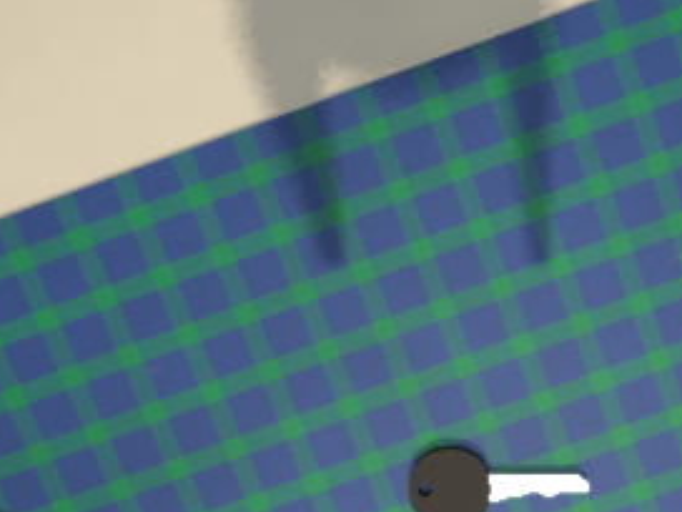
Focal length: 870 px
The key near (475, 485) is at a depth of 237 millimeters.
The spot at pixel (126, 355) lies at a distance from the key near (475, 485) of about 103 millimeters.
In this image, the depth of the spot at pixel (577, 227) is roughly 229 millimeters.
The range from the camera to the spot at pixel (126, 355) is 255 millimeters.
